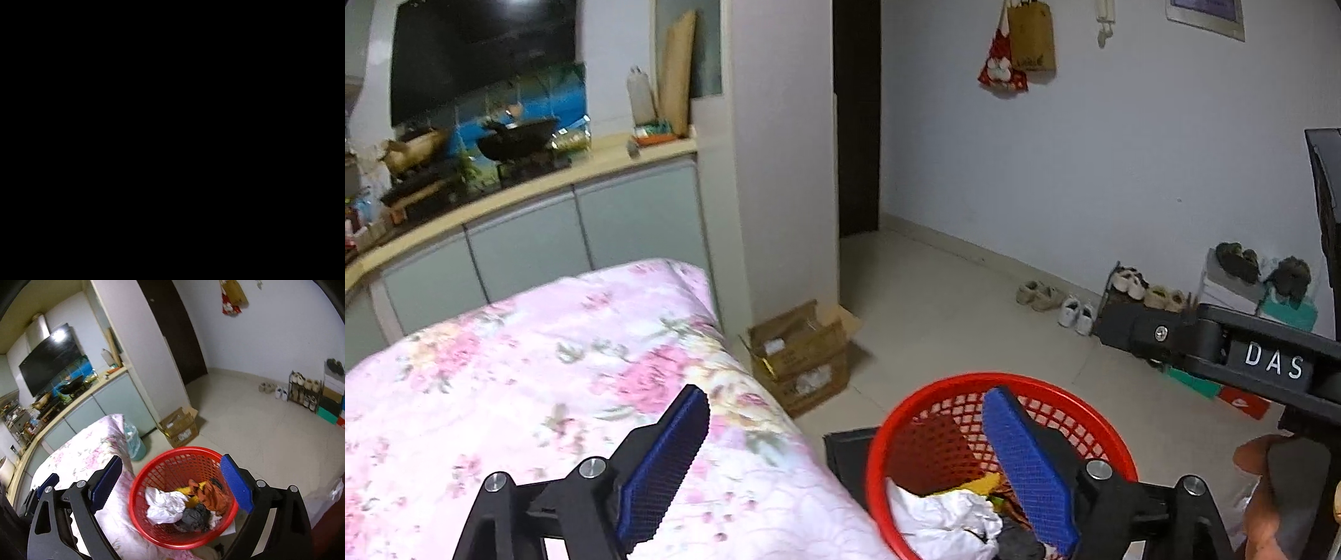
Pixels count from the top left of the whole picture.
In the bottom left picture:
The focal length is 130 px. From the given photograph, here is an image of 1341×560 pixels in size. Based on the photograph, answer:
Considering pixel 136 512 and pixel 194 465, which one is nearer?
pixel 136 512

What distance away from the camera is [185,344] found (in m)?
1.87

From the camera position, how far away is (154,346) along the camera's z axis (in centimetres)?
85.7

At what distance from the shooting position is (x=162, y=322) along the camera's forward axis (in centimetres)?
155.5

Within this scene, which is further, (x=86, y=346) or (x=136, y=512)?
(x=86, y=346)

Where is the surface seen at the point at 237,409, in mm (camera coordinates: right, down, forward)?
(691, -126, 1265)

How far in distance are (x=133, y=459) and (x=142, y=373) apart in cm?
74.8

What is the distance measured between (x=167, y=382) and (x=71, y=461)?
2.840 ft

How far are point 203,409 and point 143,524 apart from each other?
4.584ft

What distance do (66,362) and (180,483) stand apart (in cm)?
165.2

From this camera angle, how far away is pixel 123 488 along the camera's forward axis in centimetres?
24.3

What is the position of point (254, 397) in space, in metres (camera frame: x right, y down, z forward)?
(0.945, -0.264, 1.282)

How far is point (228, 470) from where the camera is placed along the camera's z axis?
0.10m

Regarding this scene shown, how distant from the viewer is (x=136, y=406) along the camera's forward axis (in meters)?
1.26

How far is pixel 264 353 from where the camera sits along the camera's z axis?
1.16m

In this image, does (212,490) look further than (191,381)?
No

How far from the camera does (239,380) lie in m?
1.70
